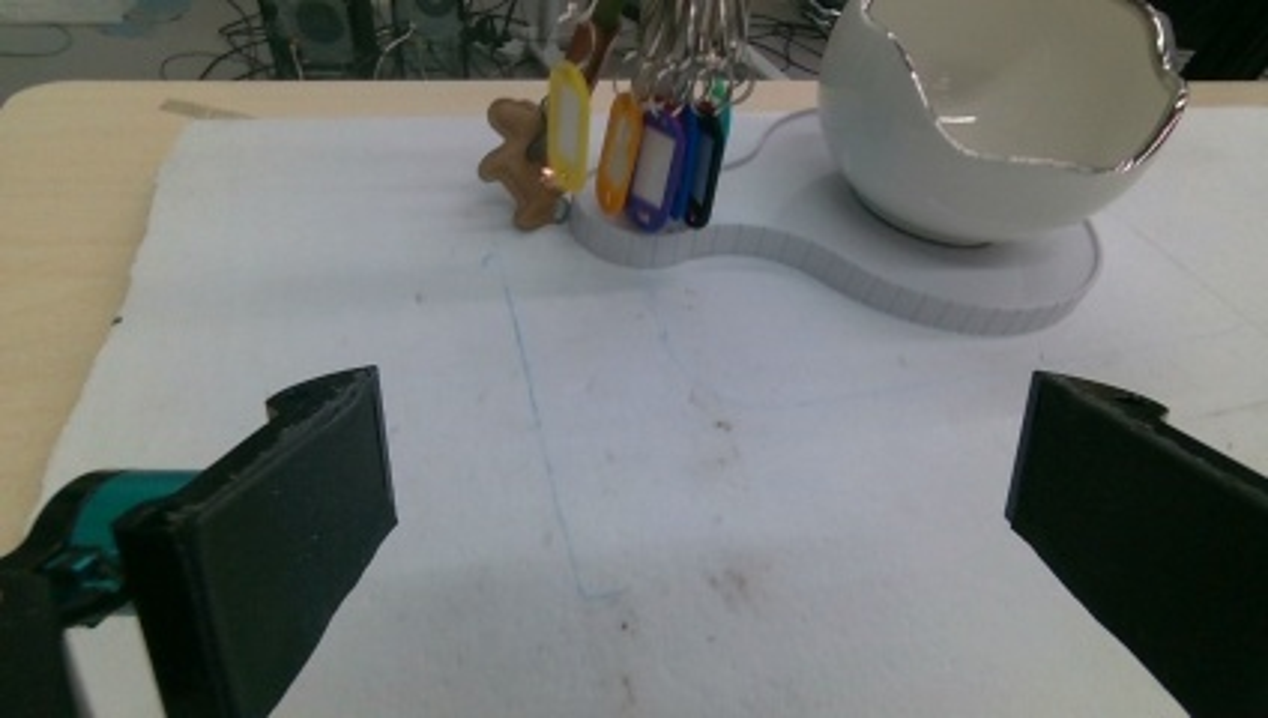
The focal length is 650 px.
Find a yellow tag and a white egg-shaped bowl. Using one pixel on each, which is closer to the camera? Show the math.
Yellow tag: pixel (569, 88), depth: about 24.2 cm
White egg-shaped bowl: pixel (1000, 103), depth: about 31.0 cm
Depths: 24.2 < 31.0
Closer to the camera: yellow tag
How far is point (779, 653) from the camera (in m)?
0.171
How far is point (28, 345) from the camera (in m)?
0.227
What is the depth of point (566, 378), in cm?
22.6
